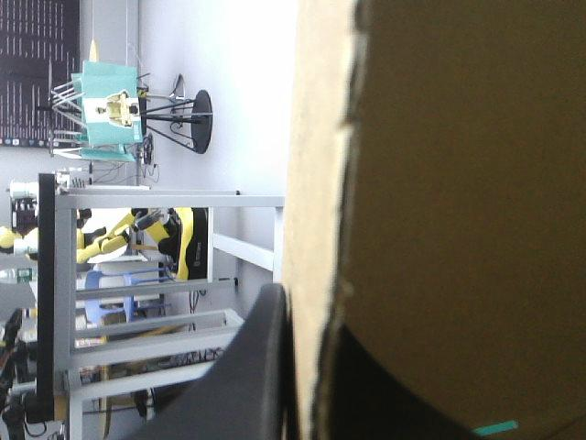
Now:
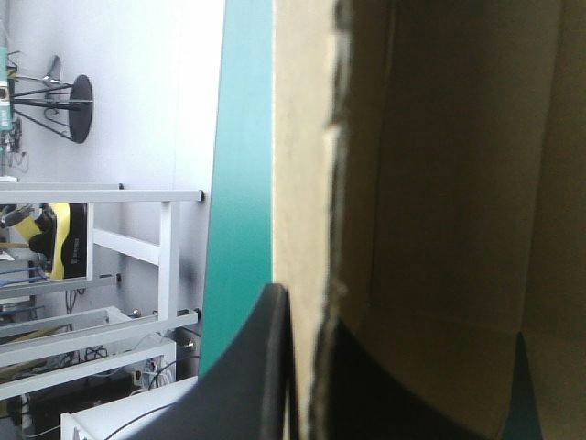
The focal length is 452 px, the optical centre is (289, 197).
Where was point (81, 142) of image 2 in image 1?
[202, 153]
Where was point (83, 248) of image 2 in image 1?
[205, 252]
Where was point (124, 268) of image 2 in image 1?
[241, 272]
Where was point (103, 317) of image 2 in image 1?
[222, 319]
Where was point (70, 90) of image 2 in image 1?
[192, 104]
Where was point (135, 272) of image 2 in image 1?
[251, 277]
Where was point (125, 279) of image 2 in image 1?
[242, 283]
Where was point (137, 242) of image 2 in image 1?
[253, 248]
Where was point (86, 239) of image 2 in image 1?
[207, 243]
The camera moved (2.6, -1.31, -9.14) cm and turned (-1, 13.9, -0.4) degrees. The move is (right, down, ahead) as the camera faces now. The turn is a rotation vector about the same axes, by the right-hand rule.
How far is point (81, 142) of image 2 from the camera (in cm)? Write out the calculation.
Match in image 1: (202, 153)
Lens distortion: small
With the camera's turn undone = (202, 153) rotated by (1, -13.9, 0.4) degrees = (80, 140)
Parallax in y = 140 − 142 = -2 px, too small to triangulate
Depth by eye ≈ 297.4 cm
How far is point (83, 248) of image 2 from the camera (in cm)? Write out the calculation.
Match in image 1: (205, 252)
Lens distortion: small
With the camera's turn undone = (205, 252) rotated by (1, -13.9, 0.4) degrees = (84, 247)
Parallax in x = 84 − 83 = 1 px, too small to triangulate
Depth by eye ≈ 296.0 cm
